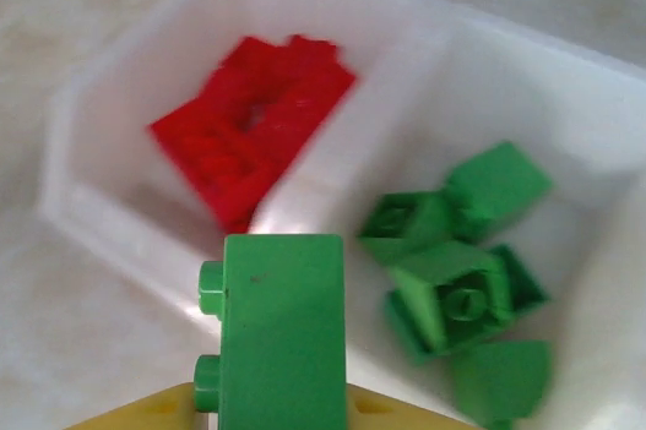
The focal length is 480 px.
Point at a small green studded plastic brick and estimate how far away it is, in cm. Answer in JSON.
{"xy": [495, 185], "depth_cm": 22.4}
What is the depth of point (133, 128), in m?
0.25
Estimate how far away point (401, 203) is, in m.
0.23
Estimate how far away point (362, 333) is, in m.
0.23
